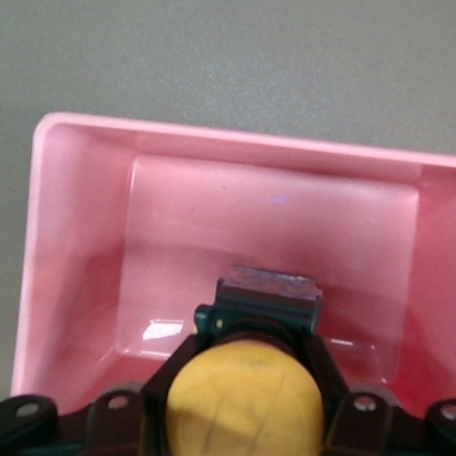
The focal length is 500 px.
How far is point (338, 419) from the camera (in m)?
0.111
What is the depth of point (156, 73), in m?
0.220
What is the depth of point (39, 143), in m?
0.149
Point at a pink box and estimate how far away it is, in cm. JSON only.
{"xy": [145, 209], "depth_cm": 21.8}
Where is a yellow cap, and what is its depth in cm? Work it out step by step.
Pixel: (245, 425)
Endpoints: (166, 415), (321, 415)
Apparent size = 321 − 166 = 155 px
Actual size ≈ 3.7 cm
Distance = focal length × actual size ÷ apparent size = 500 × 3.7 ÷ 155 = 11.9 cm
